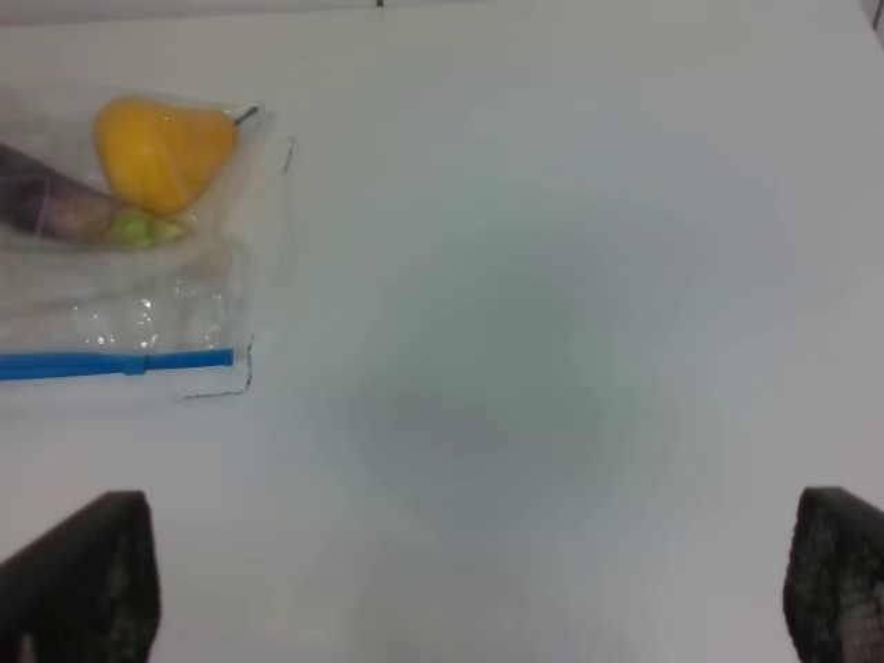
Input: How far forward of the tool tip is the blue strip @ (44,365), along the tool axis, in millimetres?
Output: 330 mm
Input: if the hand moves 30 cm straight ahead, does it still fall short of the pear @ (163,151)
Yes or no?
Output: yes
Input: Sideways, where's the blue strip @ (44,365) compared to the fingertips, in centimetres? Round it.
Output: left: 21 cm
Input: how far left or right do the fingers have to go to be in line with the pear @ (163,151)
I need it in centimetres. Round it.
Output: left: 16 cm
